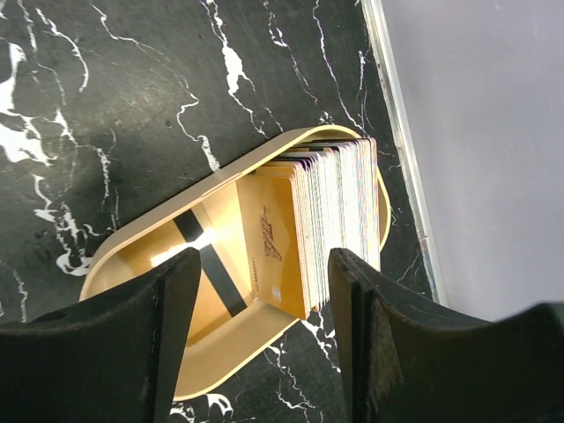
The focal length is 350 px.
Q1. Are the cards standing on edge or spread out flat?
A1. Standing on edge

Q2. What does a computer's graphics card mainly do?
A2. It mainly produces the images that are shown on the screen.

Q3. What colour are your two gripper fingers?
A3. Black

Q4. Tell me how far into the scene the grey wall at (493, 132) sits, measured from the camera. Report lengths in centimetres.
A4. 26.0 cm

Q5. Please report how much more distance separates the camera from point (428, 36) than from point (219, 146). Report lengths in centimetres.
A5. 4.5 cm

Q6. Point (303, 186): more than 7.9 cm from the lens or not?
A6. yes

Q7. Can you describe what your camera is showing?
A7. A cream, round-ended container sits on a dark surface with white marble-like veins, and a row of cards is packed into one end of it. A plain pale grey panel fills the right side, and my two dark fingers reach in from the bottom.

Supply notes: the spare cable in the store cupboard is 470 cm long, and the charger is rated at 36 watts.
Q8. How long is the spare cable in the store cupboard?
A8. The spare cable is 470 cm long.

